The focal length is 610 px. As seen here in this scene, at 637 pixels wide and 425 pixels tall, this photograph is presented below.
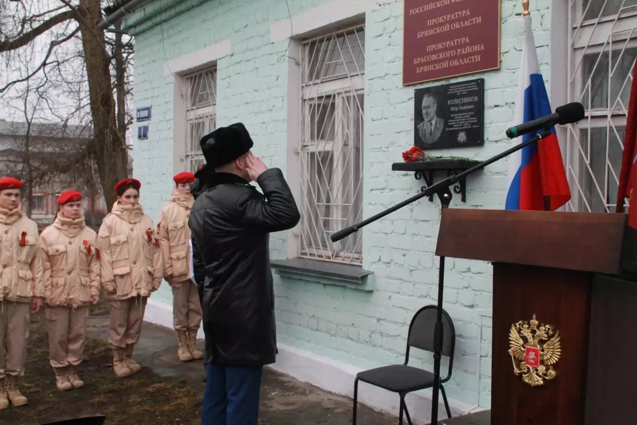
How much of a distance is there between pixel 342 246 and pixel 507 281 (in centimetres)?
309

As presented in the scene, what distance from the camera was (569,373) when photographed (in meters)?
1.66

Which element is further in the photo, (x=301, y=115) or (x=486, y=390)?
(x=301, y=115)

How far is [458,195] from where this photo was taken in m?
3.79

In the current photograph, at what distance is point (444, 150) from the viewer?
3863mm

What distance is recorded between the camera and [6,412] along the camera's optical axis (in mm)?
4504

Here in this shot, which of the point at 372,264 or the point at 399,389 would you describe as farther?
the point at 372,264

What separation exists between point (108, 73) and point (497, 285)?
37.9 feet

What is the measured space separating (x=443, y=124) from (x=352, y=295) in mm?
1475

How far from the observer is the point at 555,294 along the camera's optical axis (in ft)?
5.57

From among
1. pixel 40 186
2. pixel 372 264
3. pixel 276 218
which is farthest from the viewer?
pixel 40 186

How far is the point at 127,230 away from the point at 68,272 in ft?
2.16

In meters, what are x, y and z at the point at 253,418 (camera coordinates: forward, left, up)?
(2.87, 0.31, -0.97)

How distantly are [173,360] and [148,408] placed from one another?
1.29 m

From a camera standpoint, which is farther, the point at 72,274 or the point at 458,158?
the point at 72,274

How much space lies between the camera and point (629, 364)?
152 centimetres

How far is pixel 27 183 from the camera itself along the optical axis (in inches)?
521

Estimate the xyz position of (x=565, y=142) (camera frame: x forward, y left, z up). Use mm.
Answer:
(3395, -1382, 391)

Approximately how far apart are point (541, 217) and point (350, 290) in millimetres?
2939

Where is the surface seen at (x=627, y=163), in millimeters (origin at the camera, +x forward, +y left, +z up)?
(2025, -1032, 162)

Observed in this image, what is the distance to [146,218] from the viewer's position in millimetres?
5676

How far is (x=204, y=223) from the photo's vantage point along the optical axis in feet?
9.72

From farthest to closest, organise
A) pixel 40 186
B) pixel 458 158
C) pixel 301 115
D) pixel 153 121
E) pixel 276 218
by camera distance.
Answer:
pixel 40 186 → pixel 153 121 → pixel 301 115 → pixel 458 158 → pixel 276 218
